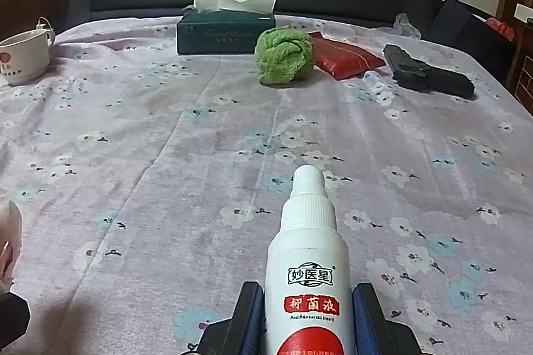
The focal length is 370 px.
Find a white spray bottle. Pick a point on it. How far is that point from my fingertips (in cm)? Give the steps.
Where the fingertips would meet: pixel (307, 299), depth: about 12.9 cm
White spray bottle: pixel (309, 298), depth: about 10.6 cm
Forward = object depth - fingertip depth = 10.6 - 12.9 = -2.3 cm
Right of the fingertips: about 0.0 cm
Down from the fingertips: about -0.7 cm
Distance = sqrt(forward^2 + right^2 + down^2) = sqrt((-2.3)^2 + 0.0^2 + (-0.7)^2) = 2.4 cm
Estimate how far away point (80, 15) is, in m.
1.381
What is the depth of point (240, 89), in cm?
39.0
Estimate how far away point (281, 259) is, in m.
0.119
